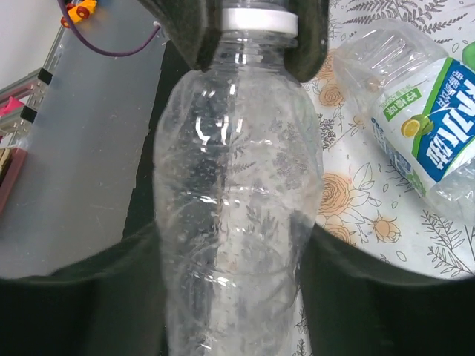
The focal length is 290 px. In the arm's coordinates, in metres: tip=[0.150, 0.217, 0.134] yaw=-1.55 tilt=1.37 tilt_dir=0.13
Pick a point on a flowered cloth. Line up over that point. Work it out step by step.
Flowered cloth: pixel (372, 209)
Spot straight below the gripper: (301, 261)
Gap right in the picture ≈ 0.062 m
Gap up in the picture ≈ 0.035 m
Picture right, in the arm's axes = (cos(yaw), sin(yaw)) = (cos(-1.55), sin(-1.55)) = (0.021, -1.000)
Picture up, in the arm's axes = (-sin(yaw), cos(yaw)) = (1.000, 0.021)
Move = gap right × picture right + gap up × picture up = 0.062 × (0.021, -1.000) + 0.035 × (1.000, 0.021) = (0.036, -0.061) m
Goal = tip + move = (0.150, 0.217) + (0.036, -0.061) = (0.186, 0.156) m
Distance to move = √(0.036² + (-0.061)²) = 0.071 m
Lined up to begin with (within 0.02 m)? 0.071 ≥ 0.02, so no
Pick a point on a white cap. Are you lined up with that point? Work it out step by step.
White cap: pixel (238, 18)
Spot straight below the gripper: (301, 261)
Gap right in the picture ≈ 0.042 m (measured in the arm's xy plane; from this camera angle, the point appears left of the landing spot)
Gap up in the picture ≈ 0.028 m
Picture right, in the arm's axes = (cos(yaw), sin(yaw)) = (cos(-1.55), sin(-1.55)) = (0.021, -1.000)
Picture up, in the arm's axes = (-sin(yaw), cos(yaw)) = (1.000, 0.021)
Move = gap right × picture right + gap up × picture up = 0.042 × (0.021, -1.000) + 0.028 × (1.000, 0.021) = (0.029, -0.041) m
Goal = tip + move = (0.150, 0.217) + (0.029, -0.041) = (0.179, 0.176) m
Distance to move = √(0.029² + (-0.041)²) = 0.050 m
Lined up (within 0.02 m)? 0.050 ≥ 0.02, so no
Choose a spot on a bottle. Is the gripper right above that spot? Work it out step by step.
Bottle: pixel (395, 74)
Spot straight below the gripper: (301, 261)
Gap right in the picture ≈ 0.096 m
Gap up in the picture ≈ 0.106 m
Picture right, in the arm's axes = (cos(yaw), sin(yaw)) = (cos(-1.55), sin(-1.55)) = (0.021, -1.000)
Picture up, in the arm's axes = (-sin(yaw), cos(yaw)) = (1.000, 0.021)
Move = gap right × picture right + gap up × picture up = 0.096 × (0.021, -1.000) + 0.106 × (1.000, 0.021) = (0.108, -0.094) m
Goal = tip + move = (0.150, 0.217) + (0.108, -0.094) = (0.258, 0.123) m
Distance to move = √(0.108² + (-0.094)²) = 0.143 m
Lined up (within 0.02 m)? 0.143 ≥ 0.02, so no
